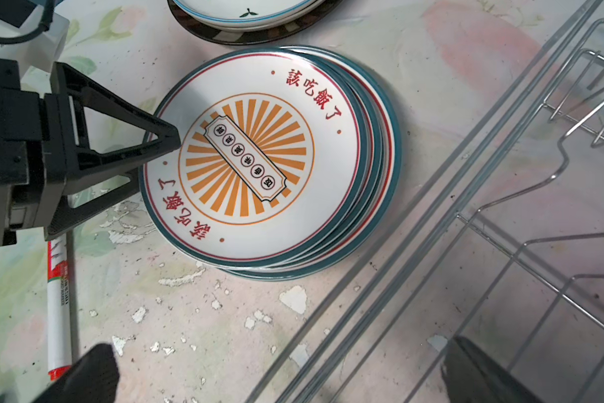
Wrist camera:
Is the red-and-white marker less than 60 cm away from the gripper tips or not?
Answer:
Yes
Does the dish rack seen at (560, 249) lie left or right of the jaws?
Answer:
right
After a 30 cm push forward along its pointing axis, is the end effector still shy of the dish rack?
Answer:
No
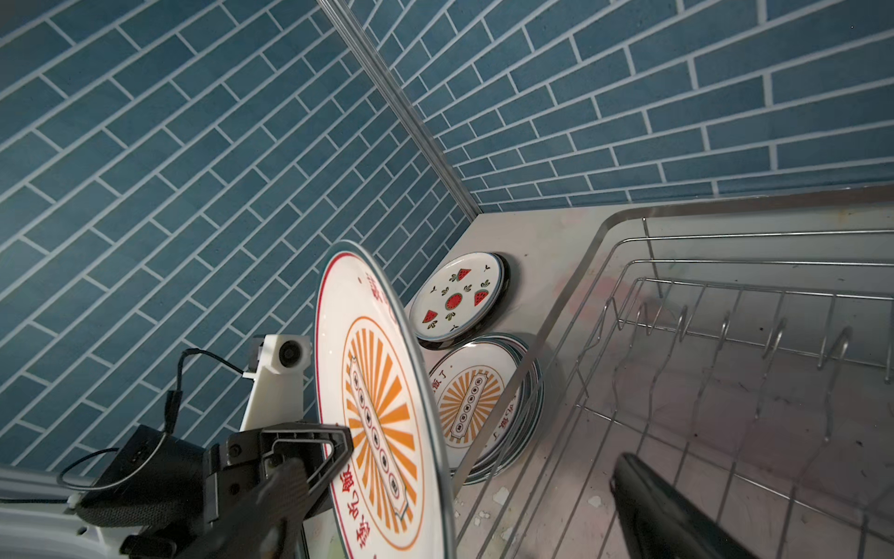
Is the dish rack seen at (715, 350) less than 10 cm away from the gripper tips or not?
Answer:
No
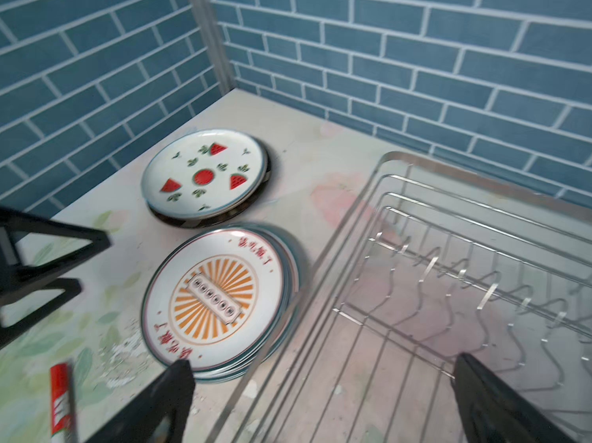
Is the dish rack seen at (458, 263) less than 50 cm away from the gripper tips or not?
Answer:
Yes
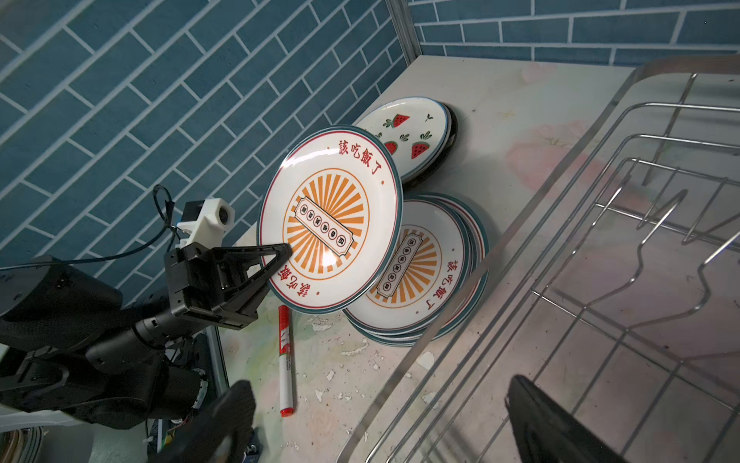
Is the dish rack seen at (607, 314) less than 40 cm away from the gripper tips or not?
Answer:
Yes
